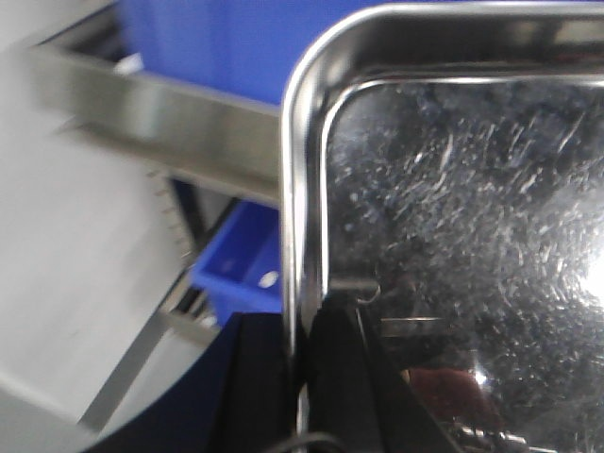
At which pixel can you see any tray, and how far away, in centimetres?
(x=473, y=190), 14.0 cm
I want the one farther from the camera, the spot at pixel (x=24, y=291) or the spot at pixel (x=283, y=420).
My answer is the spot at pixel (x=24, y=291).
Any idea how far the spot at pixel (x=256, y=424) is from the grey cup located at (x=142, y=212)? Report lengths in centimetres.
This image doesn't seem to have a grey cup in it.
Say the depth of the spot at pixel (x=91, y=342). Report lengths in centimetres.
93.1 cm from the camera.
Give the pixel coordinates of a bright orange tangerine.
I can't find the bright orange tangerine in this picture.
